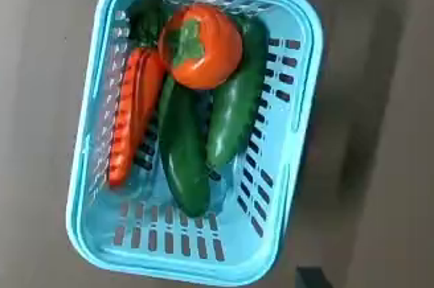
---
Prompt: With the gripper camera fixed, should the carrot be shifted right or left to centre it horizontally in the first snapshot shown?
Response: Right

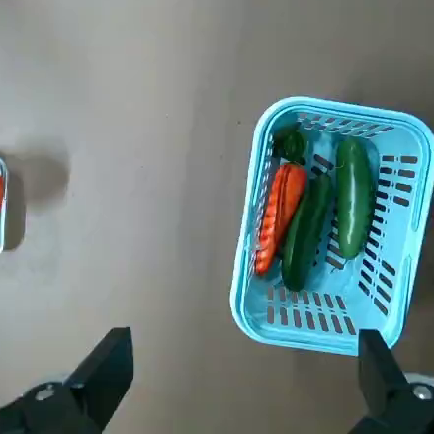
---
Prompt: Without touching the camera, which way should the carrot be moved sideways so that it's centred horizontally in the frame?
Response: Left

